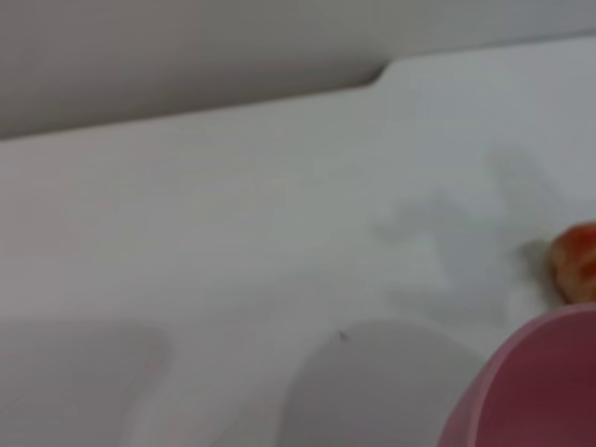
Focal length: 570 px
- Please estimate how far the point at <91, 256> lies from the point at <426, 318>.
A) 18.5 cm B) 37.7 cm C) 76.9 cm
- A)
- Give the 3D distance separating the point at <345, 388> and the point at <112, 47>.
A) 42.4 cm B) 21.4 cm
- B)
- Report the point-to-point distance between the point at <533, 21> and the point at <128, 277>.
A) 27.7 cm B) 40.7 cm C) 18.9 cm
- B)
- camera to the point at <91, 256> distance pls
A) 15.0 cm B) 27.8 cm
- B)
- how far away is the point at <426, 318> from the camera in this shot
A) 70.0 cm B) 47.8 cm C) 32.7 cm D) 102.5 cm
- C)
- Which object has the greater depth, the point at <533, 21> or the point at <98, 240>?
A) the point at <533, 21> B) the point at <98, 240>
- A)
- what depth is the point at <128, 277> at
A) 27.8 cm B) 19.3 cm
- A)
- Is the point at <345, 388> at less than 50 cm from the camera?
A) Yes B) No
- A)
